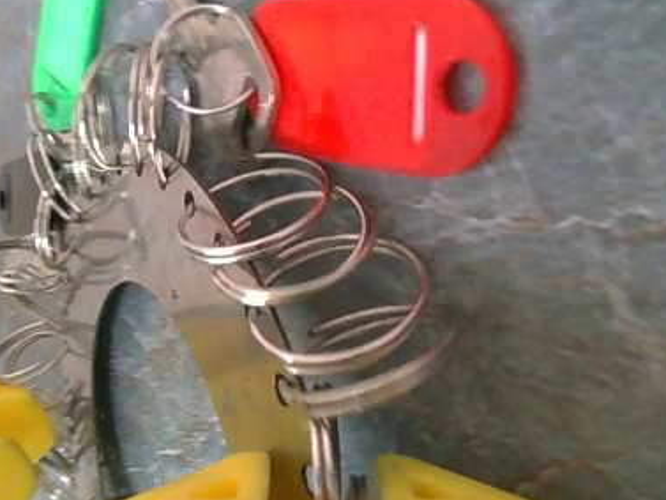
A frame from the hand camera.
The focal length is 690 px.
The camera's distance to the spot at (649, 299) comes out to 6.9 cm.
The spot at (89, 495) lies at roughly 17.6 cm from the camera.
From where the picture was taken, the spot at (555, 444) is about 8.0 cm away.
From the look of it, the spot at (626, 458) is 7.4 cm from the camera.
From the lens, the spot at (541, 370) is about 8.0 cm away.
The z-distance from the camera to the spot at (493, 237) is 8.2 cm.
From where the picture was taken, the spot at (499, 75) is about 7.5 cm away.
